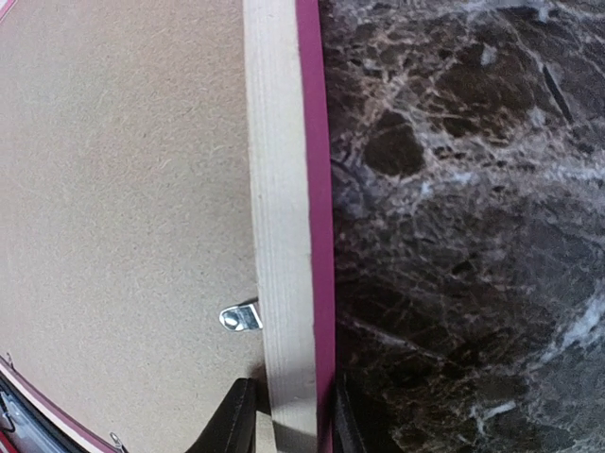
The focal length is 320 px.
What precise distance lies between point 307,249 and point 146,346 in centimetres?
9.0

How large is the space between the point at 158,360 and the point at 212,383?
1.08 inches

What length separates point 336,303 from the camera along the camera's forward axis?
0.091m

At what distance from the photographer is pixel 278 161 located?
0.253 ft

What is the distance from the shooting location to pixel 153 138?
103 mm

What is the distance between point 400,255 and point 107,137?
0.379 ft

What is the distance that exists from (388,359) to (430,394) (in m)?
0.019

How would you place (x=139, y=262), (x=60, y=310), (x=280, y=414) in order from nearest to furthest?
1. (x=280, y=414)
2. (x=139, y=262)
3. (x=60, y=310)

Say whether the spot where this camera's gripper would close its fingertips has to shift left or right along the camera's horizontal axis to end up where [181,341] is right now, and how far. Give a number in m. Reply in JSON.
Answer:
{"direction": "left", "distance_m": 0.043}

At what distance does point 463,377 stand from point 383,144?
7.1 centimetres

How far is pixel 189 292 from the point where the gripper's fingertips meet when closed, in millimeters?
49

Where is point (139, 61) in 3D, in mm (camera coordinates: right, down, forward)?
(-58, -62, 102)

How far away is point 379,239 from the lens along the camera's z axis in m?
0.084

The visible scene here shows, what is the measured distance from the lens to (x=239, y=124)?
9.1 centimetres

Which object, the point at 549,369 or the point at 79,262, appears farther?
the point at 79,262

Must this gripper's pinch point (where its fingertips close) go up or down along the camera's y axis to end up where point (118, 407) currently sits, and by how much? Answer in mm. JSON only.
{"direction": "down", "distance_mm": 47}

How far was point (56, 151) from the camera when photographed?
12.7cm

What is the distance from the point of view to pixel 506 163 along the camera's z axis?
0.226 feet

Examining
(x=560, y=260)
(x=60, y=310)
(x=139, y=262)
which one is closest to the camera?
(x=560, y=260)

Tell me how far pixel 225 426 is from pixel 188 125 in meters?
0.088

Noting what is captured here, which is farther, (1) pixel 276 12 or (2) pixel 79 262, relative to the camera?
(2) pixel 79 262

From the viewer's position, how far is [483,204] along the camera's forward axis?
73 mm

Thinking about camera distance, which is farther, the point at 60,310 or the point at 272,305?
the point at 60,310

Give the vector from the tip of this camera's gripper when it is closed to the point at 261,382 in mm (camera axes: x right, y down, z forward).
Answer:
(-11, 1, 7)

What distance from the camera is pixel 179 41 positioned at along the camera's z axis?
9.4 centimetres

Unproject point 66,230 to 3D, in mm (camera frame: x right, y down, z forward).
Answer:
(-110, 2, 130)

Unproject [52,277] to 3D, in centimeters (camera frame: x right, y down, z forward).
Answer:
(-13.2, 2.8, 14.2)
